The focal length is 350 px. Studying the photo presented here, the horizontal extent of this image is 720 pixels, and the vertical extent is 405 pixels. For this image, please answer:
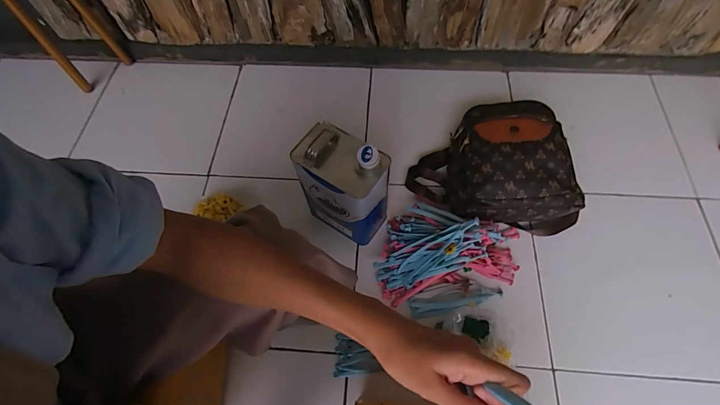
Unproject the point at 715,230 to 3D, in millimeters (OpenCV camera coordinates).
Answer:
(798, 63, 791)

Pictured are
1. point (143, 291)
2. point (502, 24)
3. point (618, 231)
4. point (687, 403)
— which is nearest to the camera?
point (143, 291)

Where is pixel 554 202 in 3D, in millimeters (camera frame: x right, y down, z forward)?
(386, -1, 700)

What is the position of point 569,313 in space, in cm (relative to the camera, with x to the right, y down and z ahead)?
(43.2, 23.1, 72.8)

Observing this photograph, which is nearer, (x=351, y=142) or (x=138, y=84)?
(x=351, y=142)

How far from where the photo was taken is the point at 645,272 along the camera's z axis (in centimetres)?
75.5

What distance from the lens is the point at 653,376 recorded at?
0.664 metres

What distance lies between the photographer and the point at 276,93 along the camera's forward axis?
109.4 cm

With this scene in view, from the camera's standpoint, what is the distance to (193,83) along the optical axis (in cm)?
106.8

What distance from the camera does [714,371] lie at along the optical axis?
0.658m

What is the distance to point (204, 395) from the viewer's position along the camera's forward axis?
582 mm

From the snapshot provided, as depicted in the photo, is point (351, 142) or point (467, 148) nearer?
point (351, 142)

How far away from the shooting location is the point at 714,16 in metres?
0.838

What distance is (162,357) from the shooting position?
39.5 centimetres

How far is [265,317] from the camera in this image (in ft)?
1.337

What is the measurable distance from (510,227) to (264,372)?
60.3 cm

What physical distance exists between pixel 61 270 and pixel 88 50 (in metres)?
1.068

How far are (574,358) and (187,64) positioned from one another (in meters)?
1.218

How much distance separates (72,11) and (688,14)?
1543 millimetres

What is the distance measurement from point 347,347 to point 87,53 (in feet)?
3.578

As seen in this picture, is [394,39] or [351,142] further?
[394,39]

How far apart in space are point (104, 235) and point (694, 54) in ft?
4.327

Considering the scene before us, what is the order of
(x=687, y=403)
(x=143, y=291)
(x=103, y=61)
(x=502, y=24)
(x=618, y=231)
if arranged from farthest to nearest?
(x=103, y=61), (x=502, y=24), (x=618, y=231), (x=687, y=403), (x=143, y=291)
